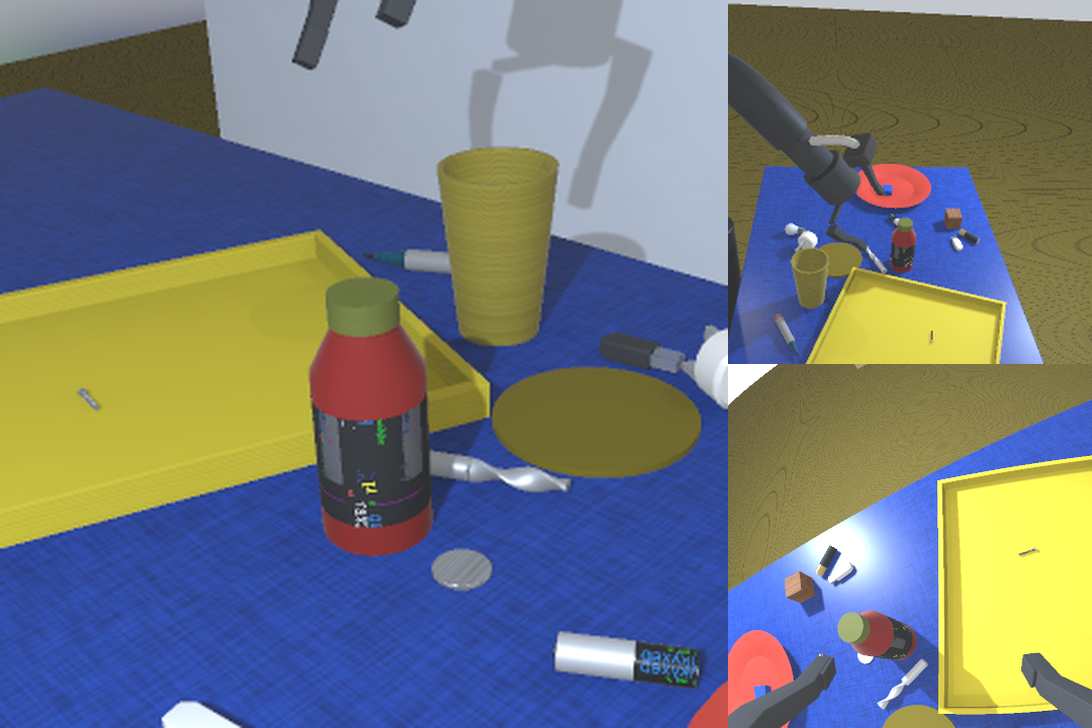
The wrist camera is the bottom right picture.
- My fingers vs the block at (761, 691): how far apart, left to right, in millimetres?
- Left: 265 millimetres.
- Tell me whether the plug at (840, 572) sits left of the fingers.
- Yes.
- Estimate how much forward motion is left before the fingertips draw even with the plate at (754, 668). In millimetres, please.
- 246 millimetres.
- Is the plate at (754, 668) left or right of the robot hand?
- Left.
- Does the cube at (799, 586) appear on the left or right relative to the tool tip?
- Left.
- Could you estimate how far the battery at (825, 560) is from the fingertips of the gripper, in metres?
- 0.336 metres.
